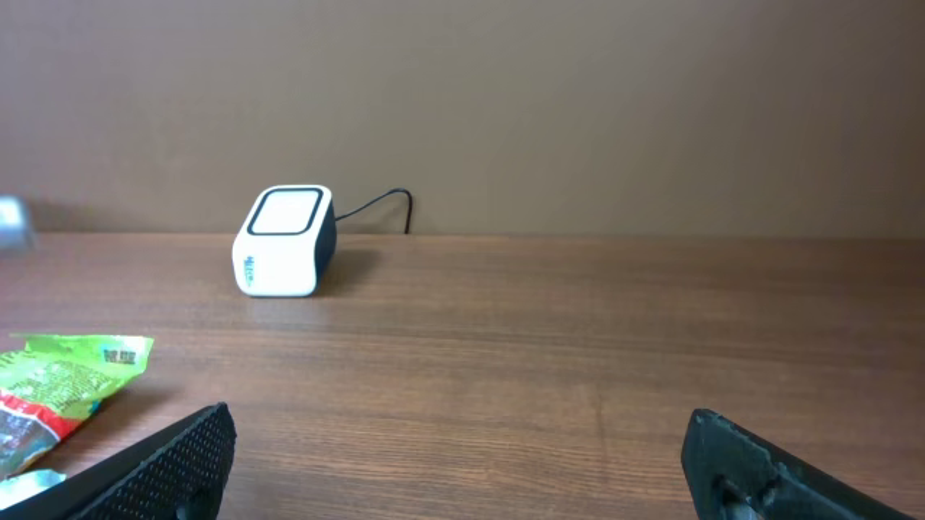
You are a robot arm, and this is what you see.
Measured from the camera, the green snack packet located at (68,370) is 344 millimeters away.
In the left-right direction, the green snack packet located at (68,370) is displaced from the claw by 290 millimeters to the left.
